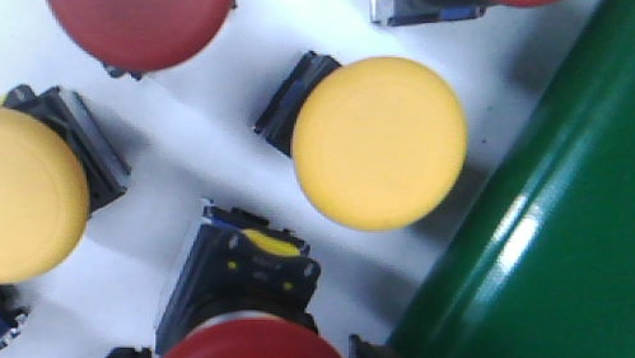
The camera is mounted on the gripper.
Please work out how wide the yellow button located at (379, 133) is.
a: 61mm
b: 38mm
b: 38mm

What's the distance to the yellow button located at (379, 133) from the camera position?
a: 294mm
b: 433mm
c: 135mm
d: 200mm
c: 135mm

